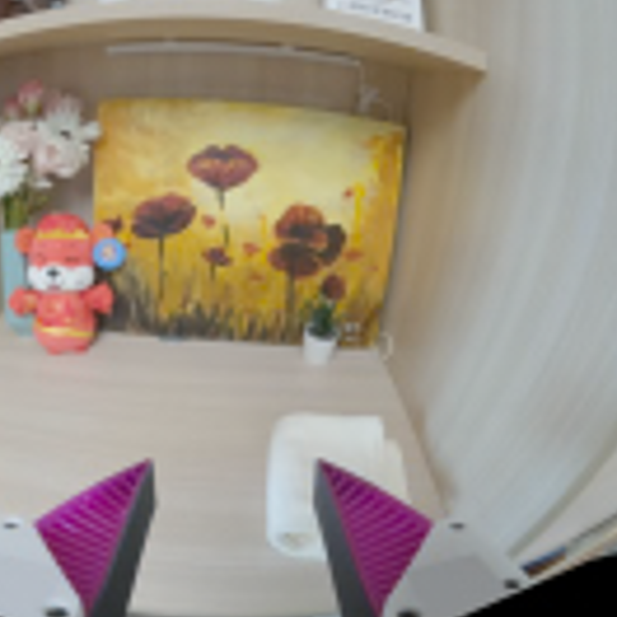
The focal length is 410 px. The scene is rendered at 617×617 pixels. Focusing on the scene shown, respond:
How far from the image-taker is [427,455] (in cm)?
53.0

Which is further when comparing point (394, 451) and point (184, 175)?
point (184, 175)

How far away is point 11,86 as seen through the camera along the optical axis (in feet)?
1.587

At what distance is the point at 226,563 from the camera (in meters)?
0.356

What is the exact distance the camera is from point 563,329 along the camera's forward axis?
1.009 feet

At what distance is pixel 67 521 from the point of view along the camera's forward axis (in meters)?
0.091

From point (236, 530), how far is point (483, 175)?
0.483 m

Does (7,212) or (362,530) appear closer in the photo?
(362,530)

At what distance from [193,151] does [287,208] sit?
168 mm

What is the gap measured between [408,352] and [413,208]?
8.89 inches

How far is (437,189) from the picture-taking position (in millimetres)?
544

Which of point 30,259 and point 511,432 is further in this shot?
point 30,259

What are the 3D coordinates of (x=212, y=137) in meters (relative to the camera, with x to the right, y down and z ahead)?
(-0.136, -0.258, 0.567)

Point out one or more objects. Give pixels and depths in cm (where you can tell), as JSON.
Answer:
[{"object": "small potted plant", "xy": [320, 320], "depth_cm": 66.5}, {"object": "white folded towel", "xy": [292, 474], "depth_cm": 43.2}, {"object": "light wooden desk", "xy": [128, 418], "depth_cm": 50.1}, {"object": "shelf", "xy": [198, 35]}]

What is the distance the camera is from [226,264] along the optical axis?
25.14 inches

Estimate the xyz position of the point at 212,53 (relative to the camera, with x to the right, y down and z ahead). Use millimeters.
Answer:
(-133, -405, 544)

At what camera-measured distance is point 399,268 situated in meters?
0.678

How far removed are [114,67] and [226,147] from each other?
238 mm
